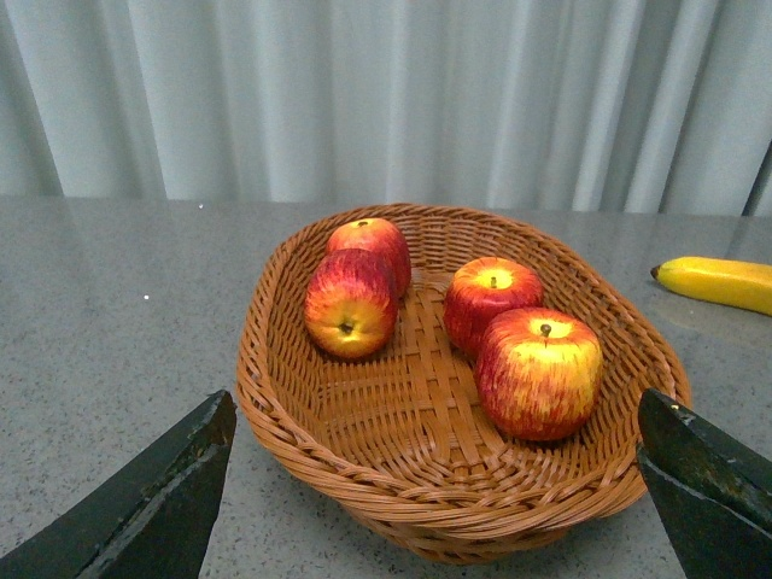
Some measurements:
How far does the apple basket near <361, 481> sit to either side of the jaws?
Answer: left 1.8 cm
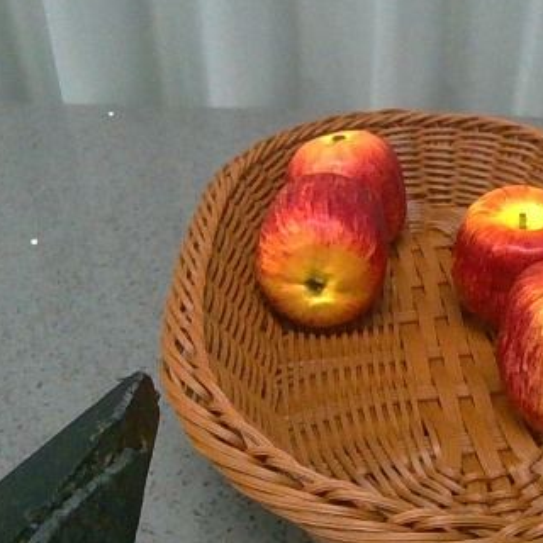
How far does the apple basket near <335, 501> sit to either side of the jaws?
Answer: left 1.8 cm
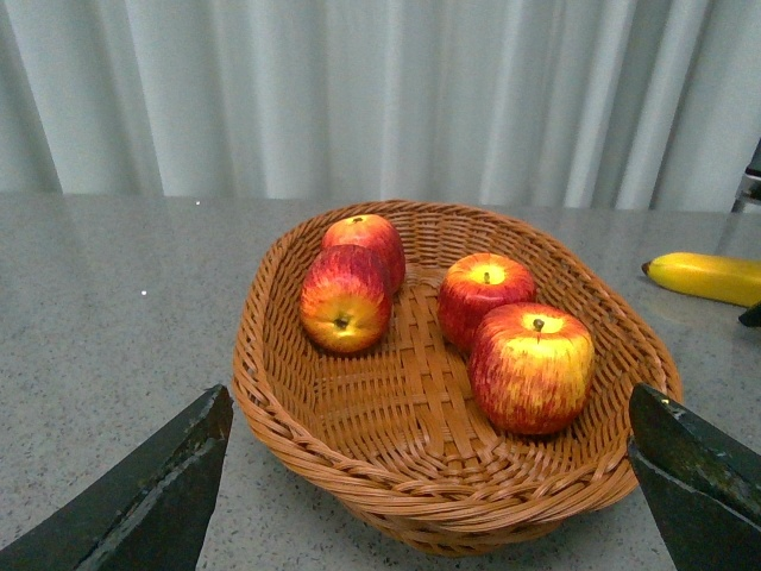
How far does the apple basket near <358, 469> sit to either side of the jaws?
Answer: left 1.7 cm
